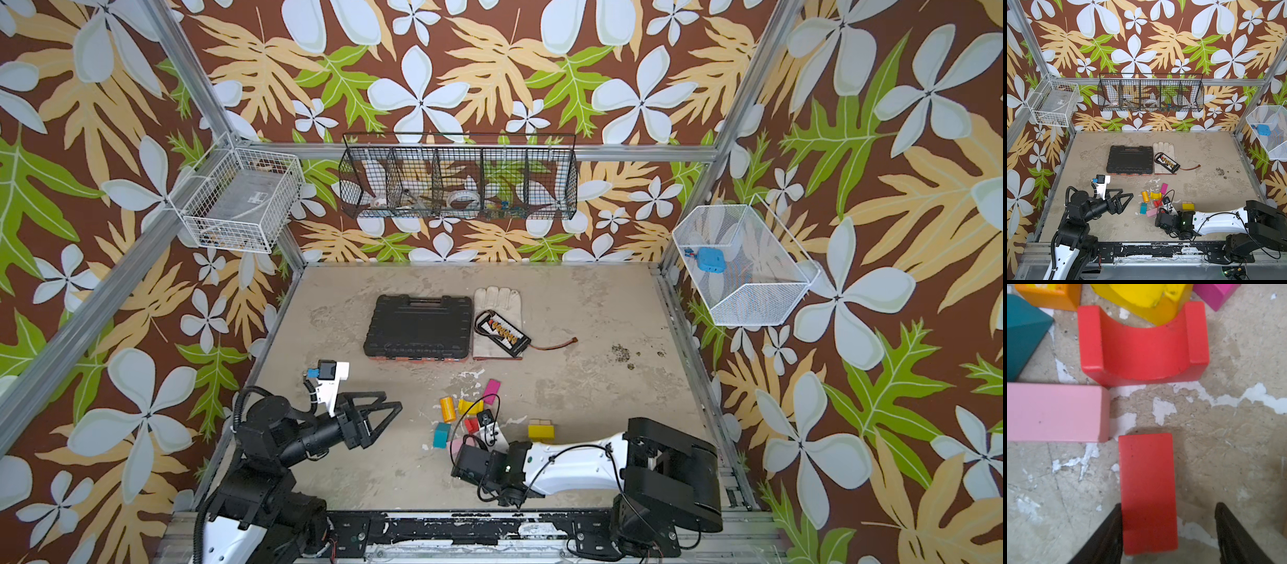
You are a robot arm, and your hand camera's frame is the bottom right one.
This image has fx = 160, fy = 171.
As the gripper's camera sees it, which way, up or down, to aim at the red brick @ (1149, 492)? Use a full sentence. To be aimed dead at the red brick @ (1149, 492), I should move in my camera view up.
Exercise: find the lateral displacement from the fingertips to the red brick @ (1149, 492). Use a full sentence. With respect to the gripper tips, the lateral displacement of the red brick @ (1149, 492) is 0.4 in to the left.
